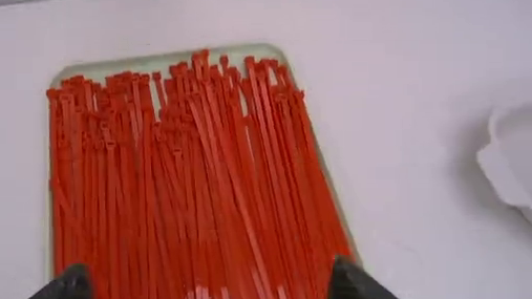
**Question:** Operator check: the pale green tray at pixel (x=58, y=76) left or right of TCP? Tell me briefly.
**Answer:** For the pale green tray at pixel (x=58, y=76), it's left.

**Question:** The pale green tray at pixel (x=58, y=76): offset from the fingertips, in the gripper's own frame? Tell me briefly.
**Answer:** Shift 16.4 cm left, 6.7 cm down and 35.4 cm forward.

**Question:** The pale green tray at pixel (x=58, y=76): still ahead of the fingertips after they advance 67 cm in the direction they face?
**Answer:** Nope.

